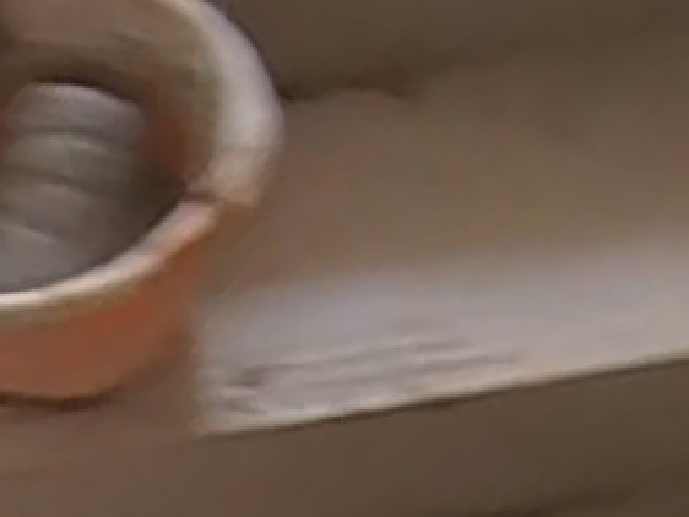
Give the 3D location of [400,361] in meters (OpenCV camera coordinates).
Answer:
(0.035, 0.064, 0.988)

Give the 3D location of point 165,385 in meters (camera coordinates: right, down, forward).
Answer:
(-0.113, 0.081, 1.007)

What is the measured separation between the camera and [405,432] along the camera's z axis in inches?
43.02

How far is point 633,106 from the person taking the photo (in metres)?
1.127

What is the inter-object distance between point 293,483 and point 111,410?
0.145m

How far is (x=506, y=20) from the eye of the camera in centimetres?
112.7

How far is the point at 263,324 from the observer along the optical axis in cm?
105.0

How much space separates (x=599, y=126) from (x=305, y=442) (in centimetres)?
31.4

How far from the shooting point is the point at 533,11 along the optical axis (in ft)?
3.664

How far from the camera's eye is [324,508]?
109.6 centimetres

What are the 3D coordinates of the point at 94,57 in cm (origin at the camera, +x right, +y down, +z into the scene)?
(-14.7, -11.8, 94.6)

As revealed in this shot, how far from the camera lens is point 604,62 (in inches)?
44.06

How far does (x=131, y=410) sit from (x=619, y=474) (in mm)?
358

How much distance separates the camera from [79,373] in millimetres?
979

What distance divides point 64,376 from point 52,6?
8.77 inches

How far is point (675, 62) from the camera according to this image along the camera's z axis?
1097mm
